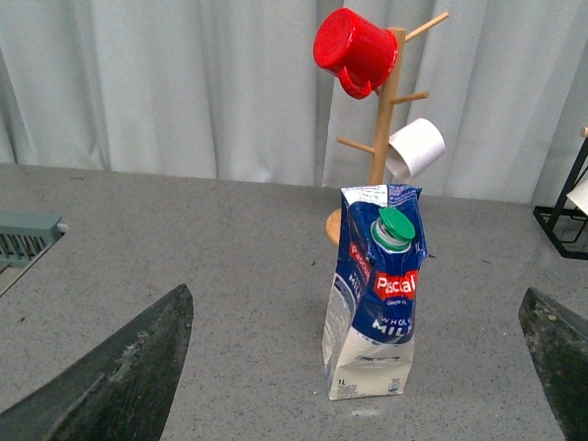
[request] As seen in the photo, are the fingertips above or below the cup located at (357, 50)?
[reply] below
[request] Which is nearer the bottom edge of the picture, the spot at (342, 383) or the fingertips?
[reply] the spot at (342, 383)
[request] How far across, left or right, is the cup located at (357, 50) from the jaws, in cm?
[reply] 3.4cm to the right
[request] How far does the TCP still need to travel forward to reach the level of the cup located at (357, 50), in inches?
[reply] 14.6in
